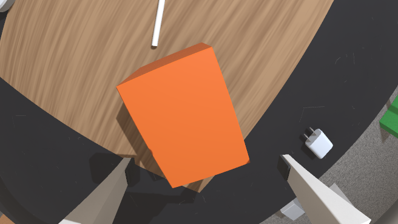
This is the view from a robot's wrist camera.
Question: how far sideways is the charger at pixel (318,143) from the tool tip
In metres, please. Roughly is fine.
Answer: right 0.17

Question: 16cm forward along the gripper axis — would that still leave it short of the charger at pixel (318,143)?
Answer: no

